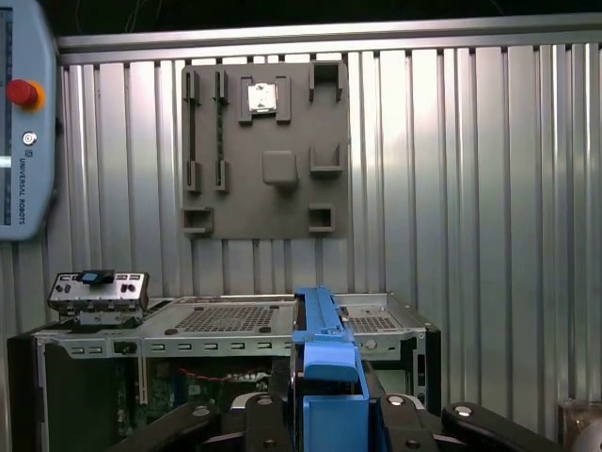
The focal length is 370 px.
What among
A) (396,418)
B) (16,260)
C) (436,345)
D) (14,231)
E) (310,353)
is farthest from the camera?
(16,260)

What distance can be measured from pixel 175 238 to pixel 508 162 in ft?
1.42

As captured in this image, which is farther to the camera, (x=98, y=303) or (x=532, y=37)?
(x=532, y=37)

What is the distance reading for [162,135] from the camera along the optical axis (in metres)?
0.47

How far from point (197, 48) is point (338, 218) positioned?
281 mm

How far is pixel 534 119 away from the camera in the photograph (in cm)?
46.2

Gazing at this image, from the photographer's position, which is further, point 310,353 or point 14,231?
point 14,231

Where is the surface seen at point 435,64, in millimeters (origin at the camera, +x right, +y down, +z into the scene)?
(168, -209, 464)

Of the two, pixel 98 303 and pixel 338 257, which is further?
pixel 338 257

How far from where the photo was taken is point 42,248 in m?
0.48

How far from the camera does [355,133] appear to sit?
468 mm

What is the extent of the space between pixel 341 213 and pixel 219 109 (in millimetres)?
196

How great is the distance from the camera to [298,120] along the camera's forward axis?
461 mm

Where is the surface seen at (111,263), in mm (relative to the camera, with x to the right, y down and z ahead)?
(-246, 42, 480)

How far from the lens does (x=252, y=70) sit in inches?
18.10

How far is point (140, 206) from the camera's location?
18.79 inches

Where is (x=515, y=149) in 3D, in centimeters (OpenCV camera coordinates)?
(27.0, -10.3, 46.3)

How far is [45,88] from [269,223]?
0.31 metres

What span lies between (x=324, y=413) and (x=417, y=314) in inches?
10.26

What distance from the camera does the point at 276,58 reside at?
46.8 centimetres

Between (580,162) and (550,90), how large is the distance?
0.320ft

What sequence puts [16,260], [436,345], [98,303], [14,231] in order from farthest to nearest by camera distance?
[16,260]
[14,231]
[98,303]
[436,345]

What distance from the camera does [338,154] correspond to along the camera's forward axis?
450 millimetres
